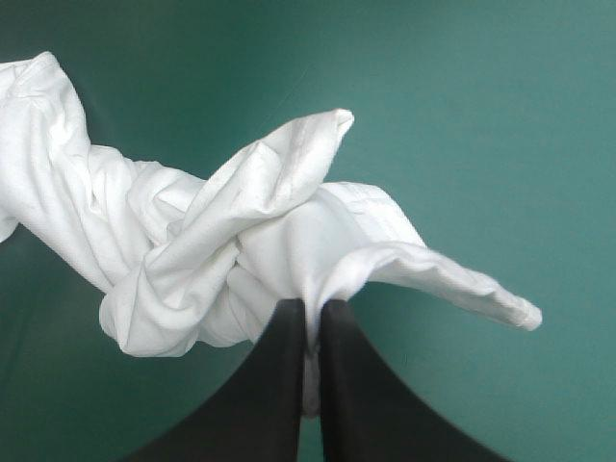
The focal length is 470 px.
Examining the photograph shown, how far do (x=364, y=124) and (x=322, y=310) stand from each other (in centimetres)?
26.2

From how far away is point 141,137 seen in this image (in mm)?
372

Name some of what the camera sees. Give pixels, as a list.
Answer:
- cloth (242,242)

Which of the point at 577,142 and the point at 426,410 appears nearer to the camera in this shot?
the point at 426,410

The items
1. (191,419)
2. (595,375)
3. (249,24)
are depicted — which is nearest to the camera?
(191,419)

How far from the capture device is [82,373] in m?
0.348

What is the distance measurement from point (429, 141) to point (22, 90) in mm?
302

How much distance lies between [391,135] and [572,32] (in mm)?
150

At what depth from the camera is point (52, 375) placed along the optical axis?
0.350 m

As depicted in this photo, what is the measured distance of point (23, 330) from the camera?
35.7cm

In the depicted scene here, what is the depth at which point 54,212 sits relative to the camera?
12.69 inches

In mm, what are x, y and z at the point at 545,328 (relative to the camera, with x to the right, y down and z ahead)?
(159, 80, 320)

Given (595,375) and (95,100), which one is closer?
(595,375)

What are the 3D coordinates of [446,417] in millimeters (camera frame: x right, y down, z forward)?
(93, 139, 319)

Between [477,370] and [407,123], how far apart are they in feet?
0.586

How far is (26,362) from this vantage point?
354 mm

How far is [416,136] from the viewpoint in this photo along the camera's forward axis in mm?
350

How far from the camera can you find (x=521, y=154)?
34.0cm
